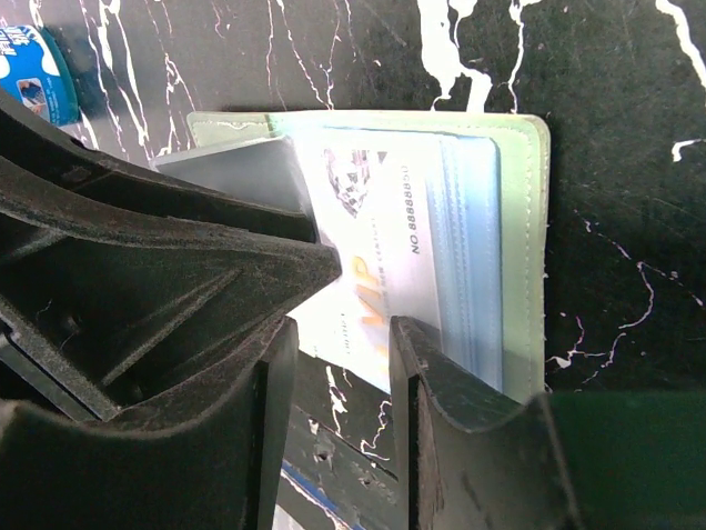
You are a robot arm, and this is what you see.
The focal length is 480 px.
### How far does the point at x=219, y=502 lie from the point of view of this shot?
74 millimeters.

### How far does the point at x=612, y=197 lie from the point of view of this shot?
103 millimeters.

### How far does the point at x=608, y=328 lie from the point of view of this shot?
115 millimeters.

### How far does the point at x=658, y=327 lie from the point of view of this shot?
106 millimeters.

